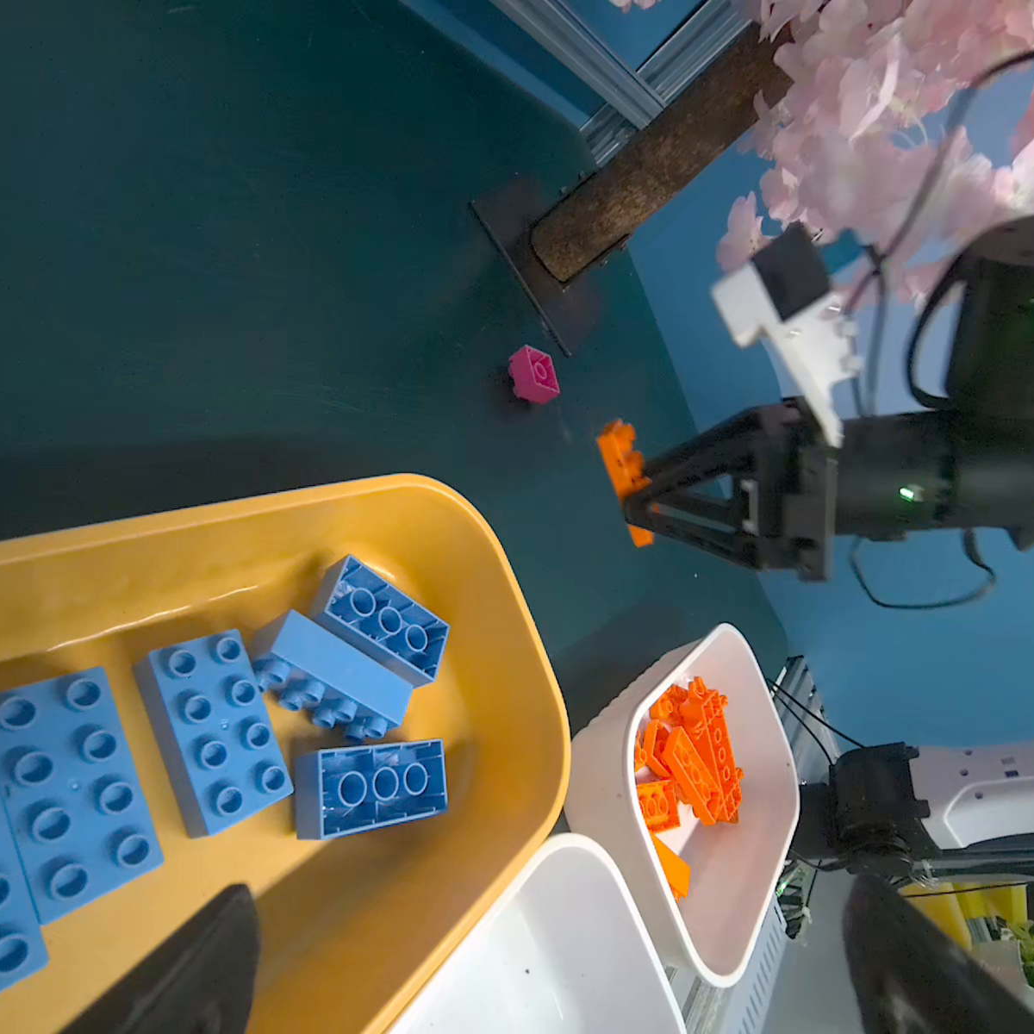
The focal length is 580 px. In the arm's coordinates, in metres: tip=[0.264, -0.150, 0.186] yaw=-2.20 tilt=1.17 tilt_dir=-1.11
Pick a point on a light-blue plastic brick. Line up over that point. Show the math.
Light-blue plastic brick: at (83, 827)
Going straight down, the gripper lands at: (160, 911)
Error right in the picture ~ -0.034 m
Error up in the picture ~ 0.021 m
Picture right, in the arm's axes = (cos(yaw), sin(yaw)) = (cos(-2.20), sin(-2.20)) = (-0.589, -0.808)
Picture up, in the arm's axes = (-sin(yaw), cos(yaw)) = (0.808, -0.589)
Move = error right * picture right + error up * picture up = -0.034 * (-0.589, -0.808) + 0.021 * (0.808, -0.589) = (0.037, 0.015) m
New position = tip + move = (0.264, -0.150) + (0.037, 0.015) = (0.301, -0.135) m
Length of the move = sqrt(0.037**2 + 0.015**2) = 0.040 m
Lined up to begin with (within 0.02 m)? 0.040 >= 0.02, so no
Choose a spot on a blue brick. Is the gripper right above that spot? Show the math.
Blue brick: at (203, 698)
Going straight down, the gripper lands at: (160, 911)
Error right in the picture ~ -0.012 m, after correcting for the viewing angle (in raw pixels, the point is right of the landing spot)
Error up in the picture ~ 0.062 m
Picture right, in the arm's axes = (cos(yaw), sin(yaw)) = (cos(-2.20), sin(-2.20)) = (-0.589, -0.808)
Picture up, in the arm's axes = (-sin(yaw), cos(yaw)) = (0.808, -0.589)
Move = error right * picture right + error up * picture up = -0.012 * (-0.589, -0.808) + 0.062 * (0.808, -0.589) = (0.057, -0.027) m
New position = tip + move = (0.264, -0.150) + (0.057, -0.027) = (0.321, -0.177) m
Length of the move = sqrt(0.057**2 + (-0.027)**2) = 0.063 m
Lined up (within 0.02 m)? 0.063 >= 0.02, so no
